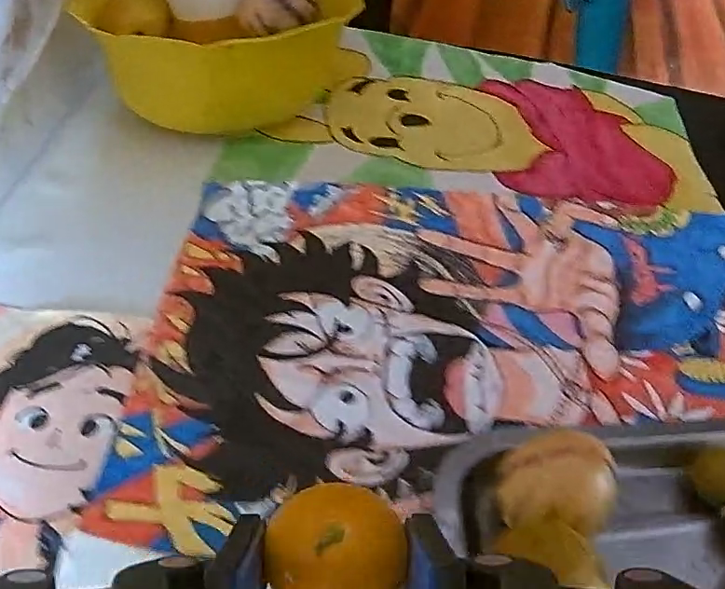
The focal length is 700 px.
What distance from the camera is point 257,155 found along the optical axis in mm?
480

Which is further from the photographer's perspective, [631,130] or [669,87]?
[669,87]

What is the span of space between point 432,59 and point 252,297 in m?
0.33

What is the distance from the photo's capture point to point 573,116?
559mm

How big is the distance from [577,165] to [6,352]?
411 mm

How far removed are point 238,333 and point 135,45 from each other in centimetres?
20.3

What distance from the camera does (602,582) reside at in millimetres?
222

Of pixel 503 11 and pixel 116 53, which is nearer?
pixel 116 53

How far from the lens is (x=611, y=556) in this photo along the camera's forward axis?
276 mm

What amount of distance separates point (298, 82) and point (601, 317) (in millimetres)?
253

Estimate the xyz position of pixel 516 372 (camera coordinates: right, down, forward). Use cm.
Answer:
(8.1, 4.0, 35.3)

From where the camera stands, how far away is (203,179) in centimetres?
45.5

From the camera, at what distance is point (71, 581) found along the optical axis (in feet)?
0.79

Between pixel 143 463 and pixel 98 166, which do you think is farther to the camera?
pixel 98 166

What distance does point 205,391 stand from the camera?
1.075 ft

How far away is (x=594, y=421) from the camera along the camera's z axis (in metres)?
0.33

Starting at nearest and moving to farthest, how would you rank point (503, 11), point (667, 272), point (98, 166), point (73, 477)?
point (73, 477), point (667, 272), point (98, 166), point (503, 11)

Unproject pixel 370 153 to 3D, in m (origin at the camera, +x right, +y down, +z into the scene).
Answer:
(0.006, -0.101, 0.487)

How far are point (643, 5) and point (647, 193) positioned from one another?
0.44 metres

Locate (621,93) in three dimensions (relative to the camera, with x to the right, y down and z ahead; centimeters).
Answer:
(24.2, -19.2, 60.0)

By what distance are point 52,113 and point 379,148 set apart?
25.1 centimetres

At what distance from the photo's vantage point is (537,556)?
0.23 meters

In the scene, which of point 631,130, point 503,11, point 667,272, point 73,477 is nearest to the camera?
point 73,477
